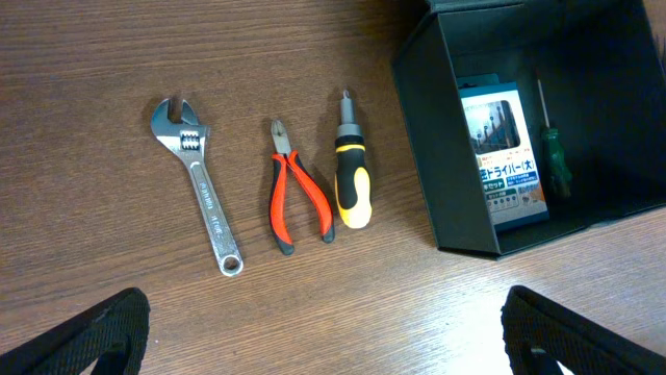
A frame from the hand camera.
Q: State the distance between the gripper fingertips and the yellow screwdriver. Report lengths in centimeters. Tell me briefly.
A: Looks like 18.2 cm.
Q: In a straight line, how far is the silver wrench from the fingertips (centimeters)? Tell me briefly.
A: Roughly 21.9 cm.
